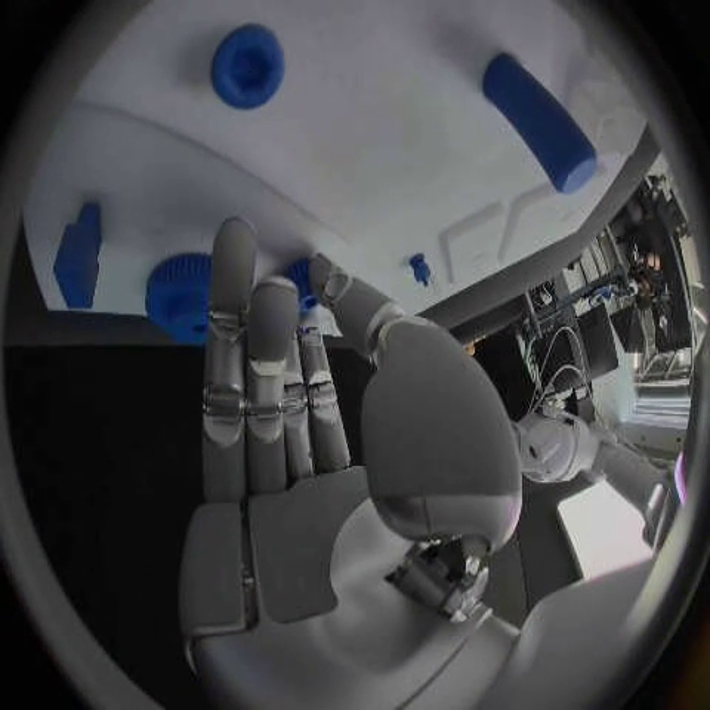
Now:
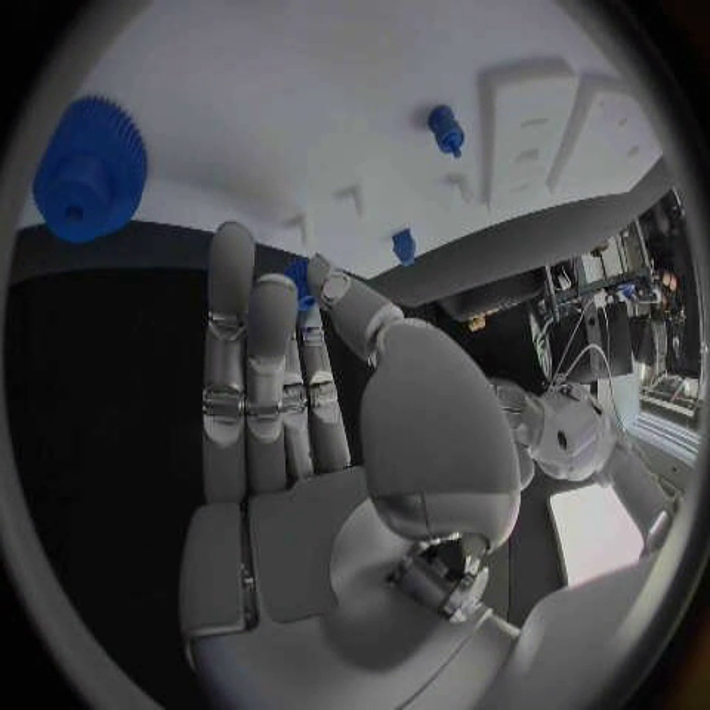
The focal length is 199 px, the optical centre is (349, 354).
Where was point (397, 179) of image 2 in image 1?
[390, 289]
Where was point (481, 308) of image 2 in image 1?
[470, 338]
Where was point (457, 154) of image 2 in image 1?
[426, 284]
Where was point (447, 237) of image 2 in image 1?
[427, 305]
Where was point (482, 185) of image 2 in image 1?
[448, 275]
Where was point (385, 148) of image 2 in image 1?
[383, 278]
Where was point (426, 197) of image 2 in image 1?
[409, 291]
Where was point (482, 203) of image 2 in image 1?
[450, 283]
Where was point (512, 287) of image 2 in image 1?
[496, 314]
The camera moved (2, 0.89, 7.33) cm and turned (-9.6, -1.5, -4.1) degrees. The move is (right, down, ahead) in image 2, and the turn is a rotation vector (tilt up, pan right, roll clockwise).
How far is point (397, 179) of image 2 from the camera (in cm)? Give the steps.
Match in image 1: (390, 289)
Lens distortion: too large to triangulate
Estimated depth ≈ 10.5 cm
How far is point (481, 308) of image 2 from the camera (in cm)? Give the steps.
Match in image 1: (470, 338)
Lens distortion: too large to triangulate
Estimated depth ≈ 109.3 cm
